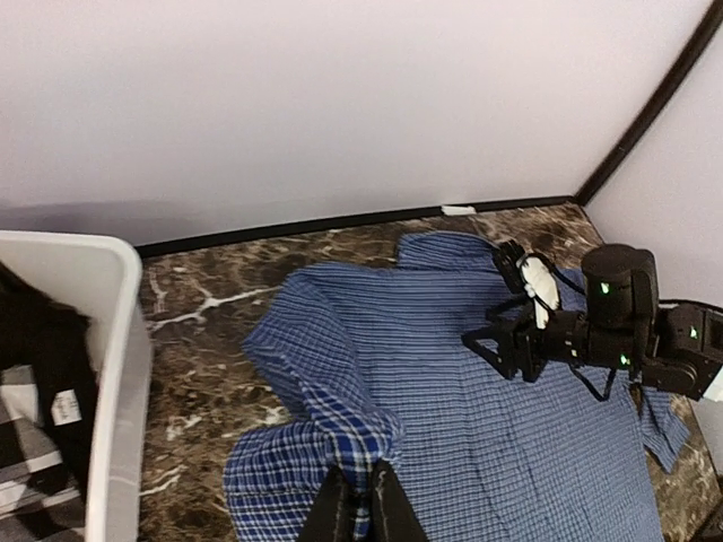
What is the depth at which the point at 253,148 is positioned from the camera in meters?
0.436

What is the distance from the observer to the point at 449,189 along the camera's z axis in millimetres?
631

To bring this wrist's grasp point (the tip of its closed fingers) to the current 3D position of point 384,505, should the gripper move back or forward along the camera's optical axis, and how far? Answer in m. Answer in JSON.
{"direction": "back", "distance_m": 0.023}

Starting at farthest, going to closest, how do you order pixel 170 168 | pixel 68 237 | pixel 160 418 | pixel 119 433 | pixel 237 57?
pixel 170 168, pixel 160 418, pixel 237 57, pixel 68 237, pixel 119 433

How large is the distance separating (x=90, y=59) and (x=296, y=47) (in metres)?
0.205

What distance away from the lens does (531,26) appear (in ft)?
1.261

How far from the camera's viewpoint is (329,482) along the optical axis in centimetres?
7.9

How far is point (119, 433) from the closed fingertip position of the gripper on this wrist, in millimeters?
252

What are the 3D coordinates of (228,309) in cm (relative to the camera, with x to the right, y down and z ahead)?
(-15.1, 4.6, 45.9)

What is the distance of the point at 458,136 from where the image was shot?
528 millimetres

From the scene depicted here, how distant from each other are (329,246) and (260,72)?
0.260 m

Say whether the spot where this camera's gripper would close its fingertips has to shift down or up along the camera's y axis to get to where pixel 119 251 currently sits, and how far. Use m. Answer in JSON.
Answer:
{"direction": "up", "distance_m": 0.072}

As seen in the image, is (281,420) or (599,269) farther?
(281,420)

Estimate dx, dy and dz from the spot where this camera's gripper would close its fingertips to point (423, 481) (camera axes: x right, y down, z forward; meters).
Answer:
(0.078, 0.180, 0.295)

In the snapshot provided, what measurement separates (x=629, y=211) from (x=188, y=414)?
892mm

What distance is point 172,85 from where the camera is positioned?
0.329 metres

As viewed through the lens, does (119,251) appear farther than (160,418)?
No

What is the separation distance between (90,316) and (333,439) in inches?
15.62

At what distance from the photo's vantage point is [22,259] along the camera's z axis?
0.286 meters

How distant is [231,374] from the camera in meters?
0.416

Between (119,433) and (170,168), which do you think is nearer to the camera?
(119,433)

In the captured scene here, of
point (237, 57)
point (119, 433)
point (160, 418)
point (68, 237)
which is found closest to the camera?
point (119, 433)

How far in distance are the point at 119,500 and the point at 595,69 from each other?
2.622ft

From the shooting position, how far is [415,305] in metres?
0.502

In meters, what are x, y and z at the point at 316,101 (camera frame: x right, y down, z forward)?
(-0.039, -0.194, 0.408)

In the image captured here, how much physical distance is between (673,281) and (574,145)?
35.1 cm

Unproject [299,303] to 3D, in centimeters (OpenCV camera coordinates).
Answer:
(-5.9, 3.5, 44.2)
